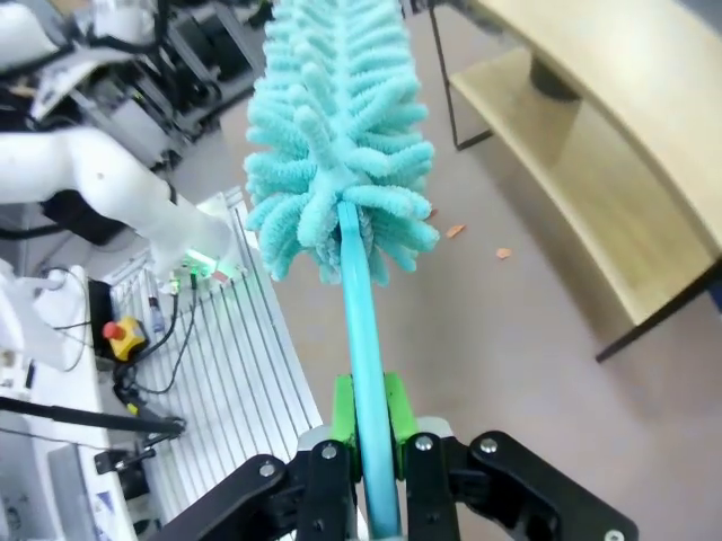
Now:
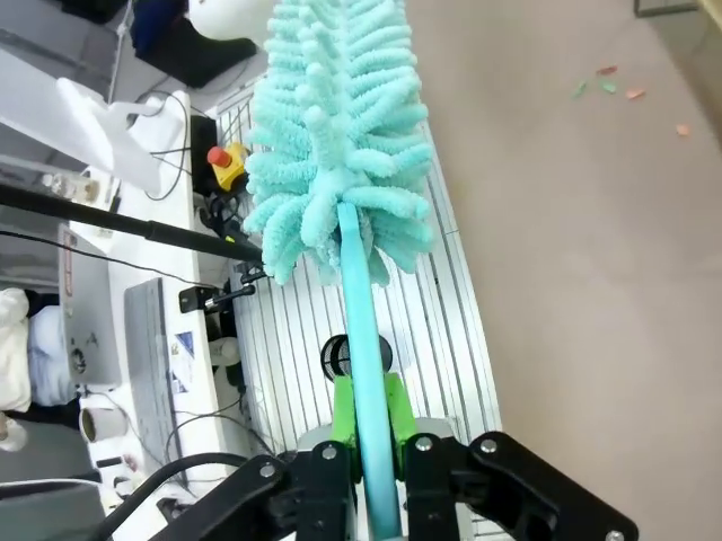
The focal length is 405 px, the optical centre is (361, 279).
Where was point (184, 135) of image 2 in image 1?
[84, 310]
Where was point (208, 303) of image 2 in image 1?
[118, 466]
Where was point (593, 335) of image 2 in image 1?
hidden
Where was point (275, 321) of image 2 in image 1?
[181, 479]
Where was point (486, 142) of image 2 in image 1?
[326, 306]
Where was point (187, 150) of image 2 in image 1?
[88, 324]
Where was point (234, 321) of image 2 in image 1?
[145, 480]
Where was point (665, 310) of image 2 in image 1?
[508, 422]
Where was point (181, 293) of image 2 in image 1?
[95, 457]
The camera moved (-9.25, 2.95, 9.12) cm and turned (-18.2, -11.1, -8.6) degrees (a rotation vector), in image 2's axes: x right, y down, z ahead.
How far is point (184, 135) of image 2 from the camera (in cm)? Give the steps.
In image 1: (84, 310)
Lens distortion: too large to triangulate
Depth by eye ≈ 82.5 cm
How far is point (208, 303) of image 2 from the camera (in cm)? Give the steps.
In image 1: (118, 466)
Lens distortion: too large to triangulate
Depth by eye ≈ 74.1 cm
